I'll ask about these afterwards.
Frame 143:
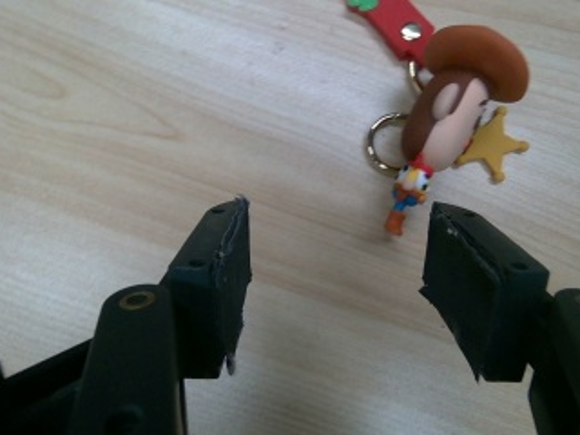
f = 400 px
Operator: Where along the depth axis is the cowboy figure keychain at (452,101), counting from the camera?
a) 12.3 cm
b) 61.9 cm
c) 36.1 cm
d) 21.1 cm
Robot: a)
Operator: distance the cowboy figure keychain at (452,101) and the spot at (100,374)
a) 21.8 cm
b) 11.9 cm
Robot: b)
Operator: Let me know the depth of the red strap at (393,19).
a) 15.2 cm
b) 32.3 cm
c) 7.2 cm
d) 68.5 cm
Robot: a)
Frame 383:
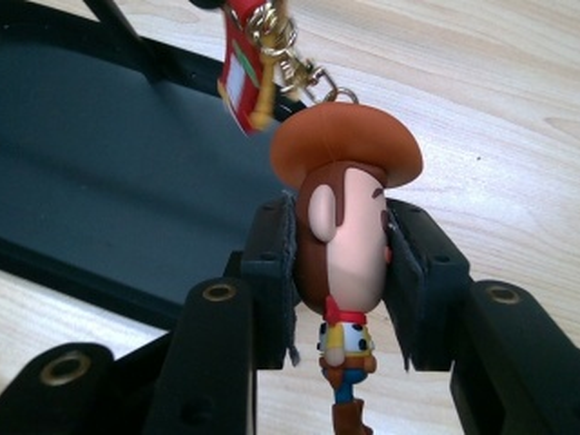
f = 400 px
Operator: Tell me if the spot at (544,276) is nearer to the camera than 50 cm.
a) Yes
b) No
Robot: a)
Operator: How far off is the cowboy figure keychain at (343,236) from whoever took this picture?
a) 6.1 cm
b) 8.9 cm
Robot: b)
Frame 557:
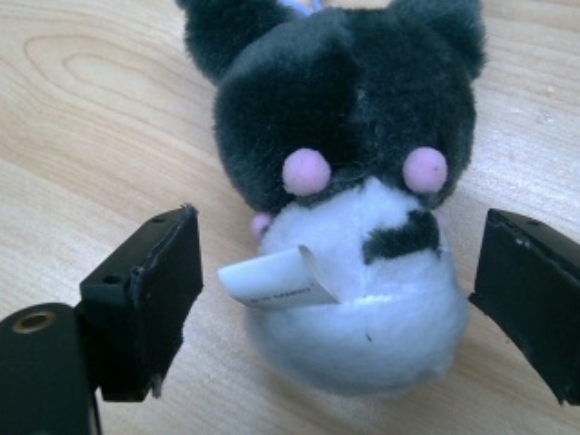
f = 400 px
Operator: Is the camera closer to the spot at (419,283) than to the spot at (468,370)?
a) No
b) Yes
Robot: b)
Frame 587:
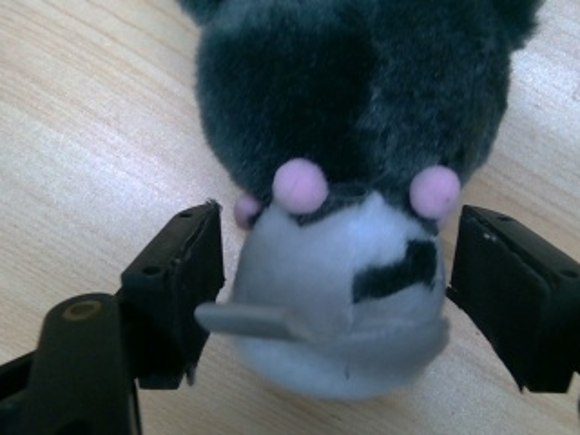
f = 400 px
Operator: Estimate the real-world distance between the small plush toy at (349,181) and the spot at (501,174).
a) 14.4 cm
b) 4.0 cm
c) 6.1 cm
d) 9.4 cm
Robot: c)
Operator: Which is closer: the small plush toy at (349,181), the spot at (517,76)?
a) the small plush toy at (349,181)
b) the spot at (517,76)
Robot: a)
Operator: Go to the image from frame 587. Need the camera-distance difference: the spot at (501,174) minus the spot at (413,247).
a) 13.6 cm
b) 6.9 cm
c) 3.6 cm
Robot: c)
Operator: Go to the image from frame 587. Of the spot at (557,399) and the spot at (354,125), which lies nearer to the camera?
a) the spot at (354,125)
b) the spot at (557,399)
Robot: a)
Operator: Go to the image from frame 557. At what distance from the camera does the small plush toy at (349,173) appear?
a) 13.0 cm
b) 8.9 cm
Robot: b)
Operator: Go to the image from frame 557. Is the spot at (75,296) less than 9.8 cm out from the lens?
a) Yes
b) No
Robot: b)
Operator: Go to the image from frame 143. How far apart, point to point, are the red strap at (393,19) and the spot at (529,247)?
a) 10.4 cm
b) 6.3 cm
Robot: a)
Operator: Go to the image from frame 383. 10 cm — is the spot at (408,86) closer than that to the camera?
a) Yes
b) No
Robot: b)
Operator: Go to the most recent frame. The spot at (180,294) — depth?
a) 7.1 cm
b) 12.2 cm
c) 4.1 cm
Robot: a)
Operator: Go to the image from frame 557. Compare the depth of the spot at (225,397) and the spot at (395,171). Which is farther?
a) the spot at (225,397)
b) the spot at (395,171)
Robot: a)
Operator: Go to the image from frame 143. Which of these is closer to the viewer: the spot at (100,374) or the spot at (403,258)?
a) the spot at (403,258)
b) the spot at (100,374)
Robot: b)
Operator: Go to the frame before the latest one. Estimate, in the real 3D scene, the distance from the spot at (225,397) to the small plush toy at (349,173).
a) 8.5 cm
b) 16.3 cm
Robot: a)
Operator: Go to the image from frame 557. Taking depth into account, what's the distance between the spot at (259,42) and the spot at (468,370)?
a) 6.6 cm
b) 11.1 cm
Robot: b)
